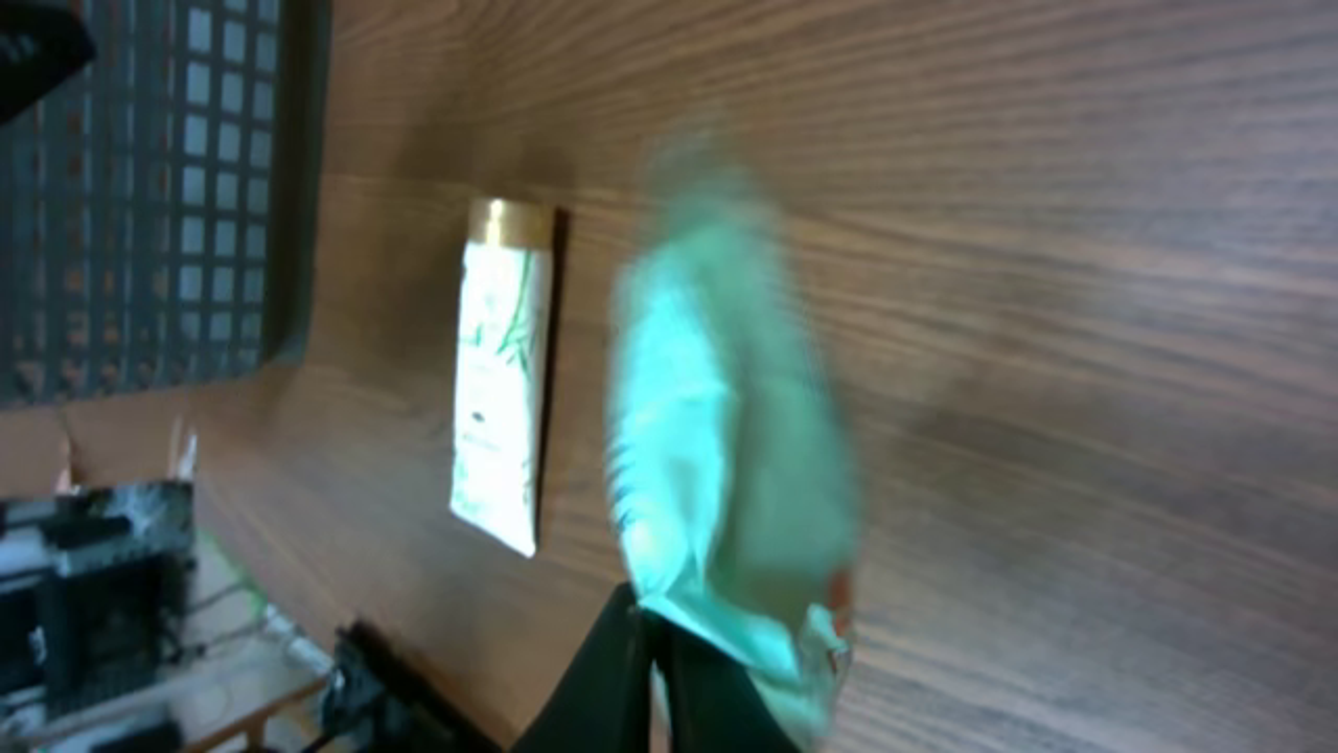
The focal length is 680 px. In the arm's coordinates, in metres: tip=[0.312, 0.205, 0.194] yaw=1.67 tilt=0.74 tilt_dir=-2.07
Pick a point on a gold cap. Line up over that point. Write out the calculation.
Gold cap: at (509, 222)
Going straight down, the gripper lands at: (986, 450)
Gap right in the image ~ -0.230 m
Gap up in the image ~ 0.104 m
Image right, in the arm's axes = (cos(yaw), sin(yaw)) = (cos(1.67), sin(1.67)) = (-0.099, 0.995)
Image up, in the arm's axes = (-sin(yaw), cos(yaw)) = (-0.995, -0.099)
Move = gap right * image right + gap up * image up = -0.230 * (-0.099, 0.995) + 0.104 * (-0.995, -0.099) = (-0.081, -0.239) m
Goal = tip + move = (0.312, 0.205) + (-0.081, -0.239) = (0.231, -0.034) m
Distance to move = sqrt((-0.081)**2 + (-0.239)**2) = 0.252 m
Already lined up (within 0.02 m)? 0.252 >= 0.02, so no
